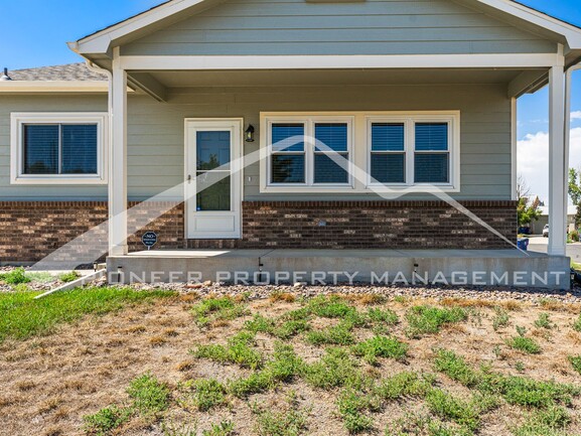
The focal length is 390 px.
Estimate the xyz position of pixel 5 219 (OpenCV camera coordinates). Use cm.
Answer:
(-551, 2, 768)

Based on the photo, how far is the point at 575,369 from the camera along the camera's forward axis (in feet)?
9.48

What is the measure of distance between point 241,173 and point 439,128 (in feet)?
12.8

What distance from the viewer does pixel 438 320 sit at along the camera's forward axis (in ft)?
12.9

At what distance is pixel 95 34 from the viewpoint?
5.67 meters

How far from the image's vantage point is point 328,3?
5.91m

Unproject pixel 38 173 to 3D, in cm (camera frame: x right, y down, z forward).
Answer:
(-494, -87, 778)

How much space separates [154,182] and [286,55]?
356cm

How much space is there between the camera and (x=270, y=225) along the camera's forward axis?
751 centimetres

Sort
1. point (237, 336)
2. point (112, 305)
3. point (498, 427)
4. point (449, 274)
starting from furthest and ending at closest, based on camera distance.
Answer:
point (449, 274) > point (112, 305) > point (237, 336) > point (498, 427)

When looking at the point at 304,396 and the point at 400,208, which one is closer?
the point at 304,396

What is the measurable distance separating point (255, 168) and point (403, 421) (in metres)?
5.90

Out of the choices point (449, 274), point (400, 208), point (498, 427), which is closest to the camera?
point (498, 427)

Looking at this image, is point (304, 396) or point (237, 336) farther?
point (237, 336)

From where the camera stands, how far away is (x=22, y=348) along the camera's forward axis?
3.32 m

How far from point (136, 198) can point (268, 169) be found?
261 cm

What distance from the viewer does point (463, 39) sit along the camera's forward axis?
5.82m

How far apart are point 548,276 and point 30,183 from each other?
9.18 m

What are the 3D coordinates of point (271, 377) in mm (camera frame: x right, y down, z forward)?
(-131, 1099, 2720)

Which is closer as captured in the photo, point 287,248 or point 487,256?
point 487,256

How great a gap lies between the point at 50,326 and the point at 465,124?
726 cm

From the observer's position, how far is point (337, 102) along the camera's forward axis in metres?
7.51

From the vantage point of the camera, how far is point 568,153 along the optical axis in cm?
584
